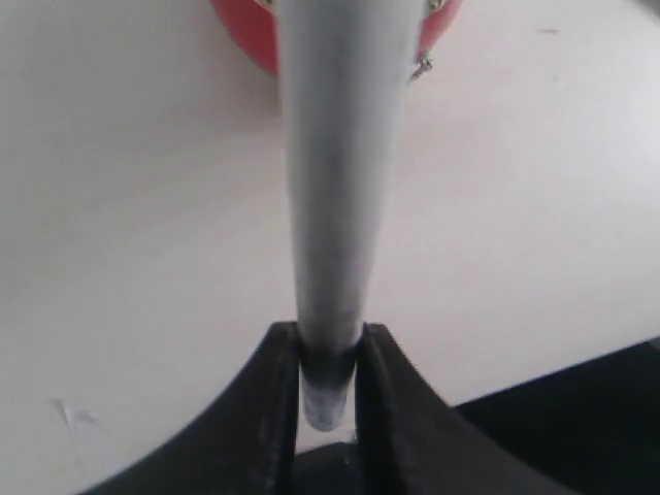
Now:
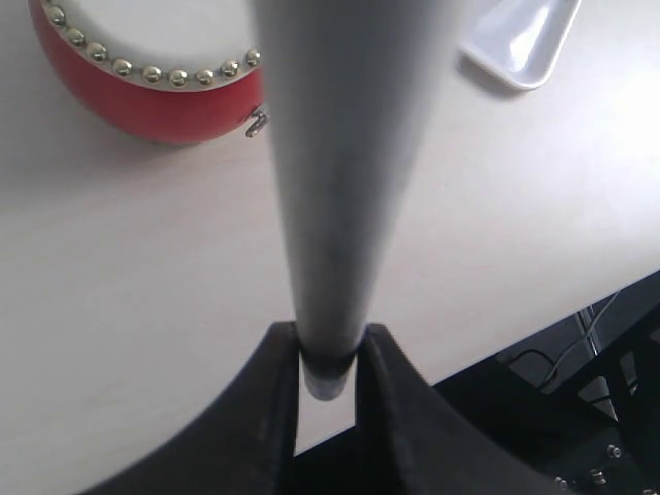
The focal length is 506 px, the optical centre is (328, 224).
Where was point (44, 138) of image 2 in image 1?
[191, 78]
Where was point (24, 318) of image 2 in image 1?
[171, 259]
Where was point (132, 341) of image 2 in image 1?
[269, 291]
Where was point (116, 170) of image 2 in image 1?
[258, 114]
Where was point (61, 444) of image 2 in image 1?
[202, 382]
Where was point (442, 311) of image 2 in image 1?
[599, 289]
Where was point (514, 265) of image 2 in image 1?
out of view
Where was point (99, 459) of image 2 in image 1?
hidden
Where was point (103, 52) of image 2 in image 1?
out of view
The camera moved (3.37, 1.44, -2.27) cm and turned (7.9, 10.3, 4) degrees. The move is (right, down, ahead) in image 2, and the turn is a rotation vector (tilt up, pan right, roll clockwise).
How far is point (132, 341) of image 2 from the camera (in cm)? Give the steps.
Same point in image 1: (269, 291)
Lens distortion: small
Corrected for the turn = (269, 291) rotated by (-7.9, -10.3, -4) degrees = (178, 376)
Parallax in x = 178 - 132 = 46 px
Pixels from centre = 178 - 328 = -150 px
Depth = (focal length * move right - pixels from centre * move ahead) / parallax = (506 * 3.37 - (-150) * (-2.27)) / 46 = (1705.22 - 340.5) / 46 = 1364.72 / 46 = 29.7 cm
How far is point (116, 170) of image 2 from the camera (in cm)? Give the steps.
Same point in image 1: (258, 114)
Lens distortion: small
Corrected for the turn = (258, 114) rotated by (-7.9, -10.3, -4) degrees = (159, 191)
Parallax in x = 159 - 116 = 43 px
Pixels from centre = 159 - 328 = -169 px
Depth = (focal length * move right - pixels from centre * move ahead) / parallax = (506 * 3.37 - (-169) * (-2.27)) / 43 = (1705.22 - 383.63) / 43 = 1321.59 / 43 = 30.7 cm
